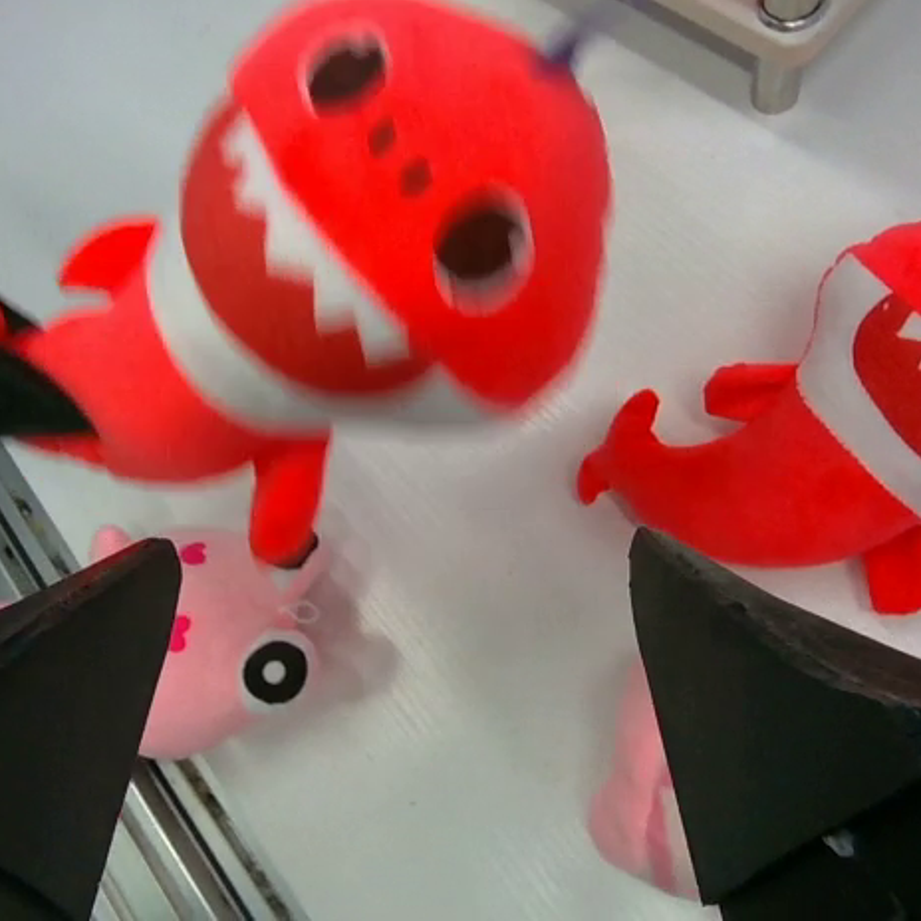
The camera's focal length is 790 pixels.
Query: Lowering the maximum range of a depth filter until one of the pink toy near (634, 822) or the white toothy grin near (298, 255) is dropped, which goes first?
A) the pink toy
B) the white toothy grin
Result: A
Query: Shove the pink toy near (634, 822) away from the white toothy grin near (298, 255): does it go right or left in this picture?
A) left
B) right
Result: B
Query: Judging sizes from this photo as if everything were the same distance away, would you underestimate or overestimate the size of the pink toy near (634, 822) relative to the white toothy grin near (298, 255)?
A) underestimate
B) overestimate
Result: A
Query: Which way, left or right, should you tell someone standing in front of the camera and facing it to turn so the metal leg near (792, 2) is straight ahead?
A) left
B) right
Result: A
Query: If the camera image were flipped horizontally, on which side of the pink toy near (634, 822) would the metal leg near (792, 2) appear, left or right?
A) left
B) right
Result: A
